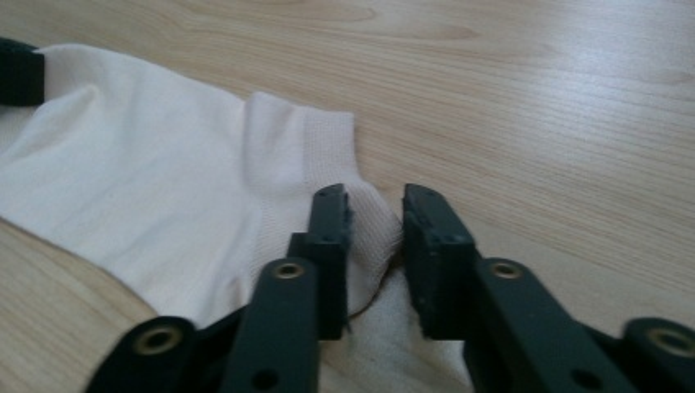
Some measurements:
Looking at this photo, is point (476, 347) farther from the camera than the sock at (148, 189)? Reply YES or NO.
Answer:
NO
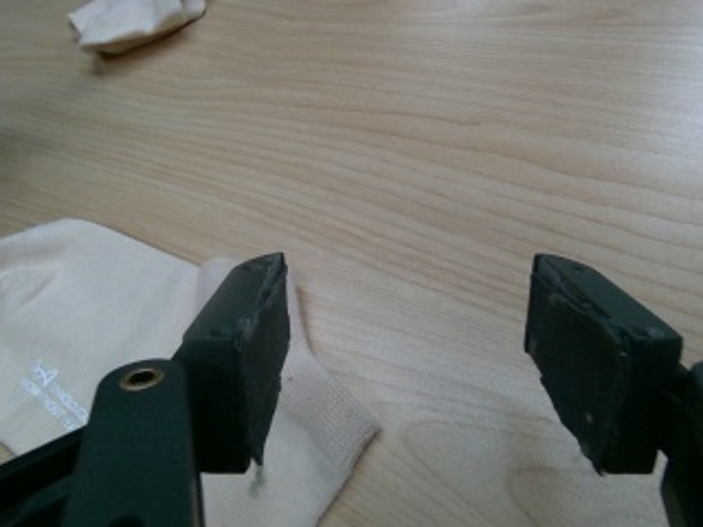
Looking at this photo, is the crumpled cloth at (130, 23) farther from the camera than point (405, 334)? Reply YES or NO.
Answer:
YES
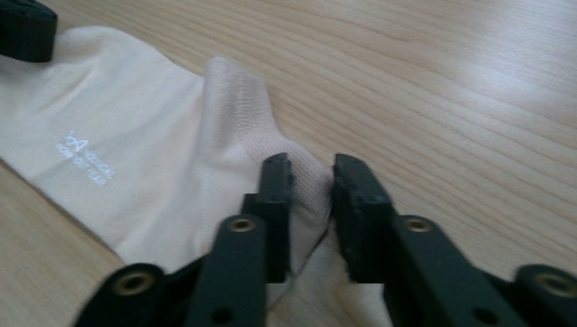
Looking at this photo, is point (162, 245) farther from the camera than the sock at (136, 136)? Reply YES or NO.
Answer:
NO
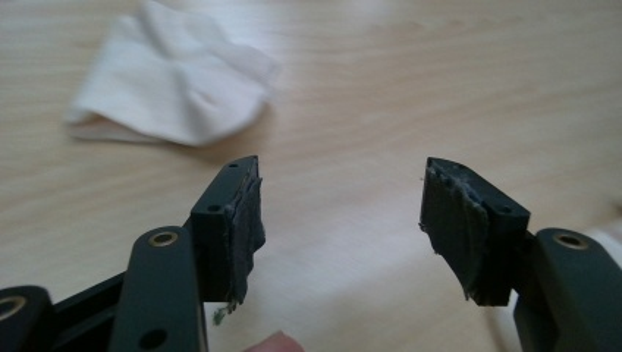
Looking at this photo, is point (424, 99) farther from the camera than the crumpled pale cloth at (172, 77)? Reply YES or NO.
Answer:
YES
